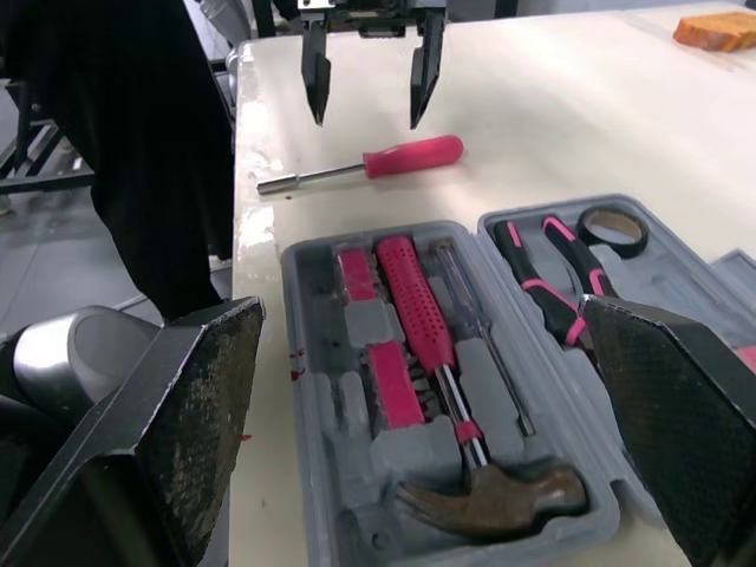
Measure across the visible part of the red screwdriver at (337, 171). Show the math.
Real size ≈ 17.4 cm
Edges: (258, 187), (463, 146)
Apparent size = √((463 − 258)² + (187 − 146)²) = 209 px
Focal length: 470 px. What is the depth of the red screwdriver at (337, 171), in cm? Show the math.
Distance = focal length × real size ÷ apparent size = 470 × 17.4 ÷ 209 = 39.1 cm
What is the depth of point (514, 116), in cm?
45.4
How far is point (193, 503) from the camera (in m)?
0.066
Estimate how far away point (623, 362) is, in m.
0.085
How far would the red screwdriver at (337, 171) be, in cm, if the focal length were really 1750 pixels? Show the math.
Distance = focal length × real size ÷ apparent size = 1750 × 17.4 ÷ 209 = 145.7 cm
